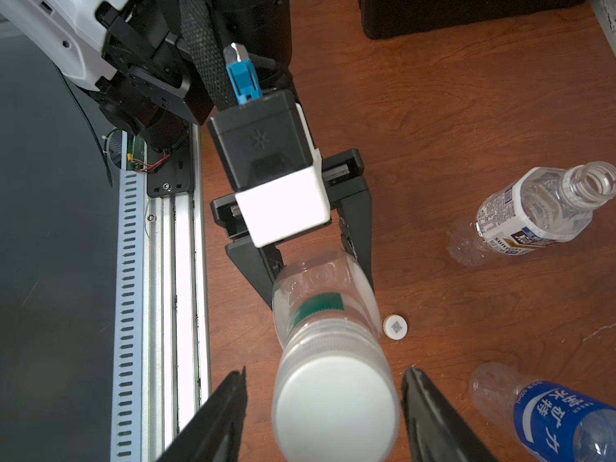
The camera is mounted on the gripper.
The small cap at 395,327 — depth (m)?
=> 0.359 m
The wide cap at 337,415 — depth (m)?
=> 0.079 m
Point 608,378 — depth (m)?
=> 0.328 m
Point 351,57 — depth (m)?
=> 0.466 m
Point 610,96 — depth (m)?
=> 0.408 m
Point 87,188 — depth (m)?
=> 0.458 m
